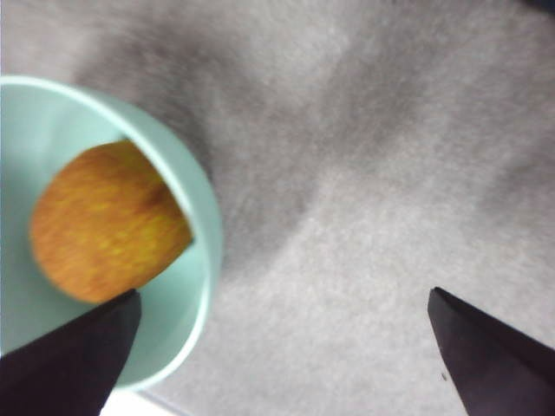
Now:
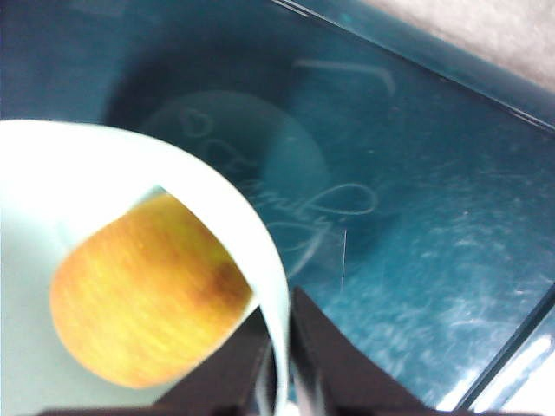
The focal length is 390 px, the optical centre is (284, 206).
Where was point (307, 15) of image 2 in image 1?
out of view
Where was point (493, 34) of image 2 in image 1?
out of view
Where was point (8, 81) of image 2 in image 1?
out of view
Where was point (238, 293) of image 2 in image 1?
moved
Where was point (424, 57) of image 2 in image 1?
out of view
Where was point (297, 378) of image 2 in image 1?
moved
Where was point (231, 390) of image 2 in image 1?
on the gripper
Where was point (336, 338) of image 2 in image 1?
on the gripper
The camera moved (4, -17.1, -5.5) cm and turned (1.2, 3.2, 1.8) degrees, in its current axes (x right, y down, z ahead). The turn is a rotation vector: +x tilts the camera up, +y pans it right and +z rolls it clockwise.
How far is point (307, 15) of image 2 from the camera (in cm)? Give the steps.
In image 1: out of view, so can't triangulate
Depth by eye ≈ 13.9 cm
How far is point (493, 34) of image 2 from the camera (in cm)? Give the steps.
In image 1: out of view, so can't triangulate
Depth by eye ≈ 13.4 cm
